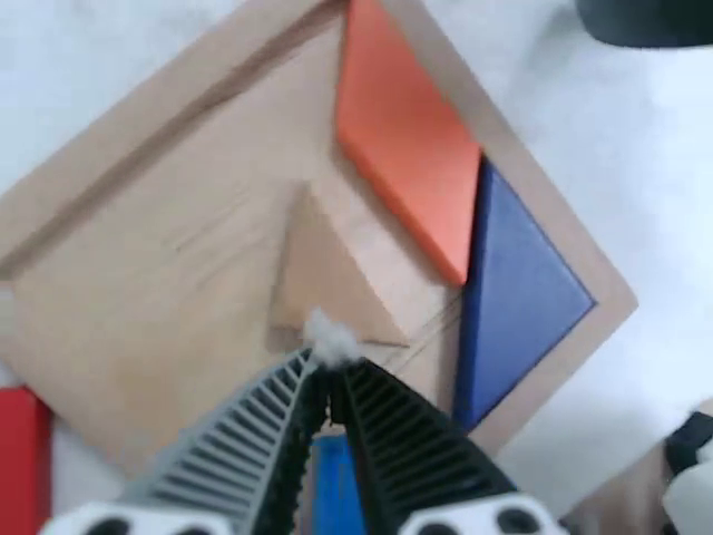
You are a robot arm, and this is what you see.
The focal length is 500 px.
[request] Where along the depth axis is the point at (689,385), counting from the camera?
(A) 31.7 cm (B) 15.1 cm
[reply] B
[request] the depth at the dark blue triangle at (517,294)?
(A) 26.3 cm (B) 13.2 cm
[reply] B
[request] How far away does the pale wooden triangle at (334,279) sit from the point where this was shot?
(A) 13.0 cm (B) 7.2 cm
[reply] A
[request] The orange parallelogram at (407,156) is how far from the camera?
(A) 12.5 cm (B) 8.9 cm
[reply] A
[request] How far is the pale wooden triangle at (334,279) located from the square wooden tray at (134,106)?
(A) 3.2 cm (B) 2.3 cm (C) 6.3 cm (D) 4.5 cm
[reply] C
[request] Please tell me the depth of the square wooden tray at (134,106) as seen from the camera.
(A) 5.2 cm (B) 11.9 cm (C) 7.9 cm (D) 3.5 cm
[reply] B
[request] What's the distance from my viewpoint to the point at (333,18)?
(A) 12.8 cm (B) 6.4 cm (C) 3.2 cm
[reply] A
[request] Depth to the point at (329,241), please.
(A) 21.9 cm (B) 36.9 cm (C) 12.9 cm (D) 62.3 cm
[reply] C
